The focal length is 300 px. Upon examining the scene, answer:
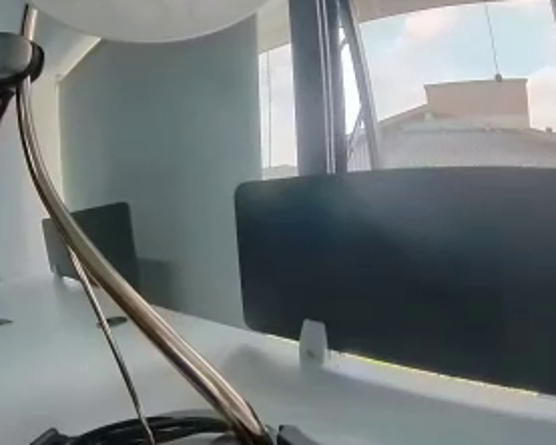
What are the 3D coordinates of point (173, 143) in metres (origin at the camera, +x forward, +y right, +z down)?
(0.765, -0.265, -0.209)

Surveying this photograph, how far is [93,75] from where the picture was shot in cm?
102.5

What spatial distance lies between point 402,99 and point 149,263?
32.63 inches

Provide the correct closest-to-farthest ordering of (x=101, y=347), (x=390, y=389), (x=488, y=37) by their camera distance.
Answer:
(x=390, y=389), (x=101, y=347), (x=488, y=37)

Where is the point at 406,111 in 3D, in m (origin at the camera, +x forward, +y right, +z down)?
(0.688, 0.298, -0.270)

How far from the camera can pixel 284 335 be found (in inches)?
15.74

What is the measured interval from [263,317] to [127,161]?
0.75 metres

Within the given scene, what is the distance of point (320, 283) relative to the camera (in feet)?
1.17

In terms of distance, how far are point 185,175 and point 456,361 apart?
2.261 feet

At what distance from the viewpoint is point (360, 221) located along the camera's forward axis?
32.1 cm

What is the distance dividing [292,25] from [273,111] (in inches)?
8.57

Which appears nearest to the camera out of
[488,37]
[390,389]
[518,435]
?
[518,435]

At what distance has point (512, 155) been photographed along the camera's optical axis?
0.62 meters

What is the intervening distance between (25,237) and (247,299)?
123.9 cm

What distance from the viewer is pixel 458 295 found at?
26.5cm

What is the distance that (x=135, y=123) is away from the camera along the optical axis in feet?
2.83

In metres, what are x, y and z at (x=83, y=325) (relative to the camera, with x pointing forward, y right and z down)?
(0.526, -0.397, 0.195)

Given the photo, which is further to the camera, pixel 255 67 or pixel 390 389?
pixel 255 67

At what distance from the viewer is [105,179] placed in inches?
39.72

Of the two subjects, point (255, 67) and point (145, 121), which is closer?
point (255, 67)

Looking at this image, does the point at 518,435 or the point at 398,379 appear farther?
the point at 398,379

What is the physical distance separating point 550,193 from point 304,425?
1.015 ft

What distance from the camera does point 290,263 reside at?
379 mm
